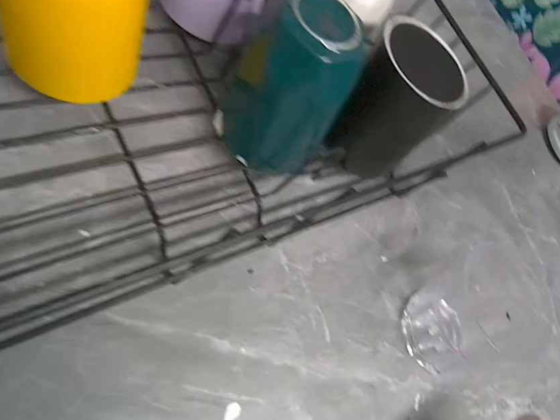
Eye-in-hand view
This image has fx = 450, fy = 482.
the depth at the point at column 100, row 202?
=> ~32.4 cm
Give me the depth of the point at column 538, row 397.
=> ~38.6 cm
Camera distance of the point at column 442, row 211?
=> ~44.6 cm
What distance is the point at column 269, row 338 from the camera at?
=> ~32.5 cm
Compared with the point at column 9, row 36, is the point at column 553, row 255 closer to the camera? Yes or no?
=> No
Please report the distance between the lens and the point at column 488, row 371.
=> ~38.0 cm
The point at column 538, row 397 is how far from the point at column 9, row 36?
=> ~48.3 cm
